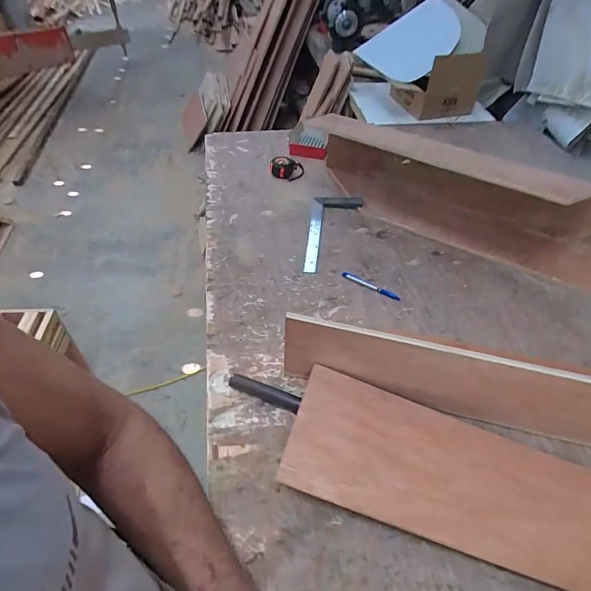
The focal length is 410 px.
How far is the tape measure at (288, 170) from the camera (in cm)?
123.2
